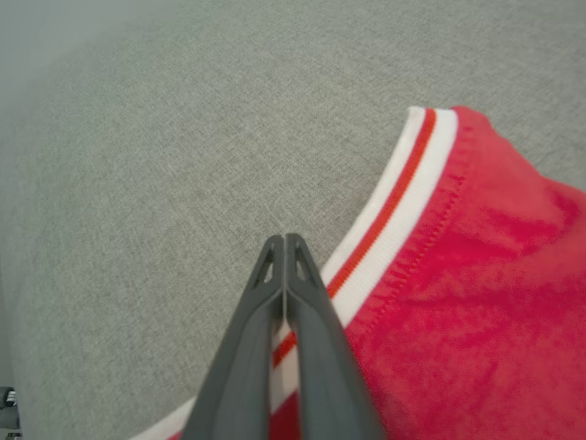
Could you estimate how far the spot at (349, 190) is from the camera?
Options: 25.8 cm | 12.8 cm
12.8 cm
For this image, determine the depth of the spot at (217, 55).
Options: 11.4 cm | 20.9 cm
20.9 cm
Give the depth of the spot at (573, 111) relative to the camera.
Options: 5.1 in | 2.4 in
5.1 in
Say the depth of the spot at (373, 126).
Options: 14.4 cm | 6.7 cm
14.4 cm
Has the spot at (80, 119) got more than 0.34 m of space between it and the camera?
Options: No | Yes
No
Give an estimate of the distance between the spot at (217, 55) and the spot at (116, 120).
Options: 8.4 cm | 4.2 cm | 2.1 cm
8.4 cm
